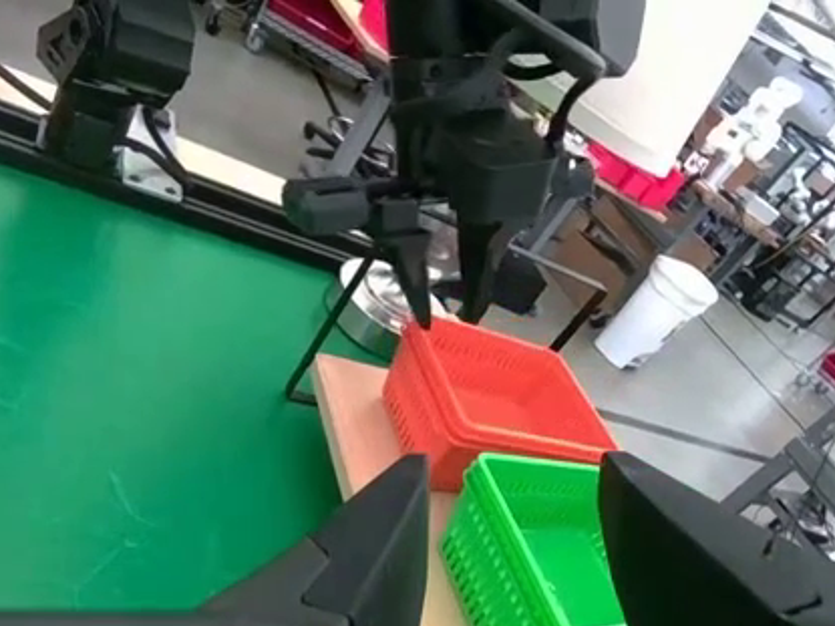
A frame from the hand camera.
Operator: Moving the green basket located at (x=524, y=556) so it sits at the orange basket located at (x=483, y=395): farther from the camera, or closer to the camera?
Robot: Farther
Operator: Tell me: right or left, which direction moves the gripper away from the green basket located at (x=524, y=556)?
Robot: Left
Operator: For the green basket located at (x=524, y=556) to reach the orange basket located at (x=483, y=395), which vertical direction in the image does it need to move?
Robot: Up
